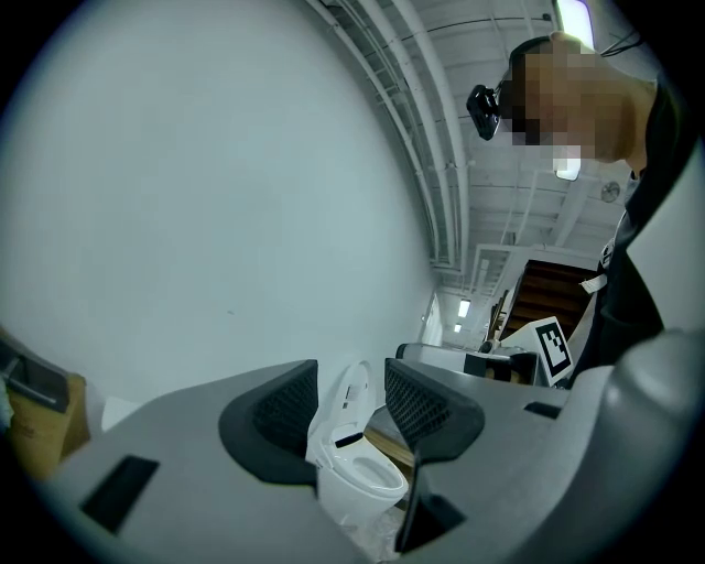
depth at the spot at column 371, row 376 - 119.5 cm.
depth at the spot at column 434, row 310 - 350.7 cm.
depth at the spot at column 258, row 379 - 6.4 cm.
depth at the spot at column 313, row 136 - 61.1 cm.
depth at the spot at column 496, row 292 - 272.1 cm.
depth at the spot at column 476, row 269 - 243.6 cm.
